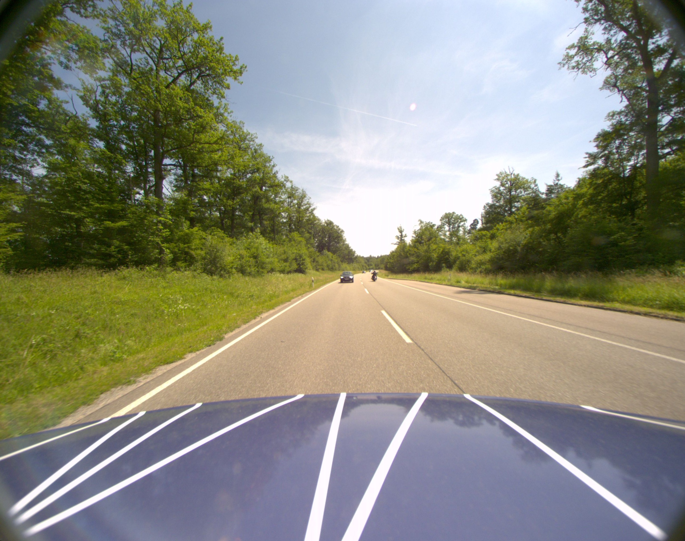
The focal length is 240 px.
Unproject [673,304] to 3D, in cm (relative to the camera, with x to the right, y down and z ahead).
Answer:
(1167, 111, 852)

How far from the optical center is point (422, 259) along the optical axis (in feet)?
147

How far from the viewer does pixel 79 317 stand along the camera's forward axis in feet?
22.8

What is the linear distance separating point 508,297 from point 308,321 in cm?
1097

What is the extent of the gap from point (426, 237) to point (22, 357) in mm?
52641

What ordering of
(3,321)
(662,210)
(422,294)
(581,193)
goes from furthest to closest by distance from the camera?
(581,193) → (662,210) → (422,294) → (3,321)

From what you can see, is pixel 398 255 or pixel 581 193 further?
pixel 398 255

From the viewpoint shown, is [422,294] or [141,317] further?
[422,294]

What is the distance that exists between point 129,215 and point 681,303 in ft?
107

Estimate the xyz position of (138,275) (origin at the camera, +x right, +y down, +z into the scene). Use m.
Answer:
(-11.23, 0.14, 13.12)

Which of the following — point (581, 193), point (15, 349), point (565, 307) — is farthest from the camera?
point (581, 193)

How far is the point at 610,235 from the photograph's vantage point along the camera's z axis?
1573 centimetres

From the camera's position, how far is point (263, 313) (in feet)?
32.6

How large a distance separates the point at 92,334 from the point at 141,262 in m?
13.3

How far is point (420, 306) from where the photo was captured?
10519 millimetres

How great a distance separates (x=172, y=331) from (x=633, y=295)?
58.0ft

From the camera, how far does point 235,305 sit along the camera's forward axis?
1376 cm

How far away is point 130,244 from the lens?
747 inches

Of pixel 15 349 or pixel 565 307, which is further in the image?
pixel 565 307

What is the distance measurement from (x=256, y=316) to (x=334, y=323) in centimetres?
364

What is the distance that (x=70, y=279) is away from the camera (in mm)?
11286

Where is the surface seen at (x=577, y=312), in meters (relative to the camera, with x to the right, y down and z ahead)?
(8.15, 1.36, 8.39)

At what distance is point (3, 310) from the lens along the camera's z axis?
6413 millimetres
